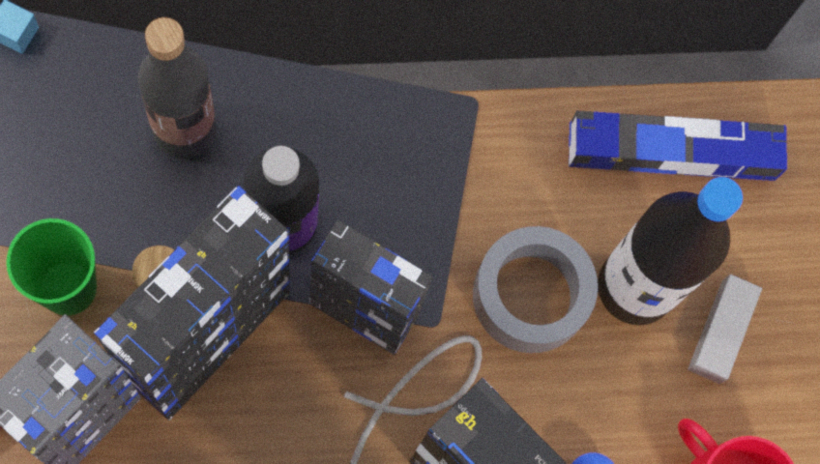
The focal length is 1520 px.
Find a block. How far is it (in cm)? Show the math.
Location: (724, 329)
Edges: (706, 377), (743, 280)
Apparent size = sqrt((743 - 706)^2 + (377 - 280)^2) = 104 px
Real size: about 9.8 cm
Distance from the camera = focal length * real size / apparent size = 1520 * 9.8 / 104 = 143.2 cm
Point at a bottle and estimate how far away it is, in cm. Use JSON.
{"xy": [286, 191], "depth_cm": 127.5}
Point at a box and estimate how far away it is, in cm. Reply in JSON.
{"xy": [366, 287], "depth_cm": 124.4}
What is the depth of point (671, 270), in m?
1.244
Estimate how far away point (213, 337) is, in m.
1.259
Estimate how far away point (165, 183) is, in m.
1.429
